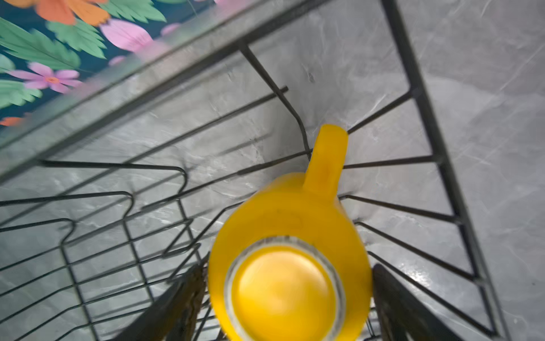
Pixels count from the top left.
The remaining forward travel before the fingers are even with the handle at (330, 160) is 2.8 centimeters.
The lateral correction needed for the handle at (330, 160) is to the right.
Centering the claw on the yellow mug at (290, 269) means moving it 0.3 centimeters to the right and 2.1 centimeters up.
The yellow mug at (290, 269) appears at a camera distance of 7.3 centimeters.
